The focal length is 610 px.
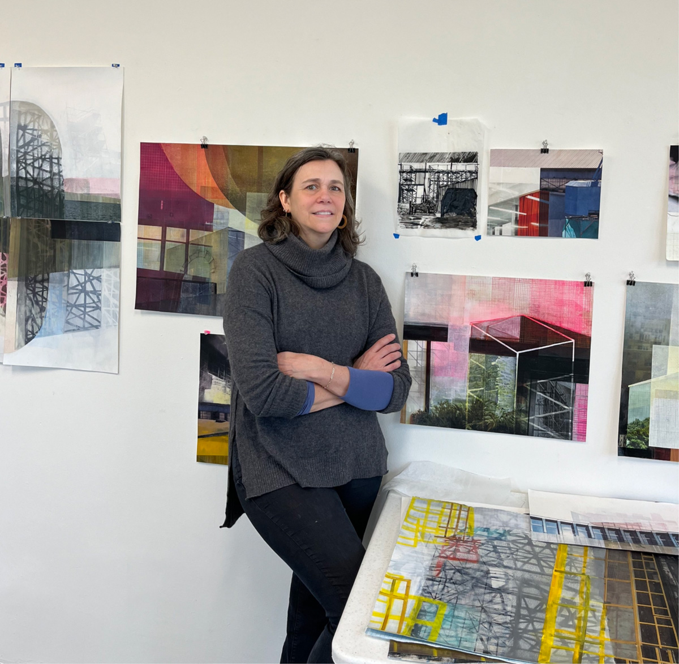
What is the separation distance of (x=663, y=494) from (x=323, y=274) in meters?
1.04

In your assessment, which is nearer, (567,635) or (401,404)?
(567,635)

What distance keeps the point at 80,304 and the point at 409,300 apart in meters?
1.01

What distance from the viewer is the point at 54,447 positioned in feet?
6.44

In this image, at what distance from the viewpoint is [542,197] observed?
159cm

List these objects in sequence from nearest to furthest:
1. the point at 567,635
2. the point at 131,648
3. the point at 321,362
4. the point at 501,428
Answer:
the point at 567,635 → the point at 321,362 → the point at 501,428 → the point at 131,648

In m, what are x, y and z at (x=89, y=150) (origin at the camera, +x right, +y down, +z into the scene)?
(-0.75, -0.54, 1.83)

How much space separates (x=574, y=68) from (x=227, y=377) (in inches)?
49.2

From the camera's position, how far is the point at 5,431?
1994 mm

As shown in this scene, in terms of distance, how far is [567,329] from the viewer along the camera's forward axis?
63.4 inches

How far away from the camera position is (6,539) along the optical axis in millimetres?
2033

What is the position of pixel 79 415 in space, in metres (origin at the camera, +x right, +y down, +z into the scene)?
(-0.82, 0.26, 1.93)

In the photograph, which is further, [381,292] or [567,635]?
[381,292]

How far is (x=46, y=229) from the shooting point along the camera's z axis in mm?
1877

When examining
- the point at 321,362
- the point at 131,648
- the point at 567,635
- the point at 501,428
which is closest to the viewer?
the point at 567,635

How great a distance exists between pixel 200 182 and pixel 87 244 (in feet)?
1.34

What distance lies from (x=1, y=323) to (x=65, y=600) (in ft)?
3.04

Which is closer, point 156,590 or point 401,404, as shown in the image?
point 401,404

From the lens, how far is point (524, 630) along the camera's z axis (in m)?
0.98

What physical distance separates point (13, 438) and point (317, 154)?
1.36m

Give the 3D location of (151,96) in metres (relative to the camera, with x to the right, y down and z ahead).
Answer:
(-0.55, -0.69, 1.78)

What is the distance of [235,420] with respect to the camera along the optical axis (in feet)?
4.84

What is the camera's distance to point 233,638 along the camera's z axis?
74.9 inches
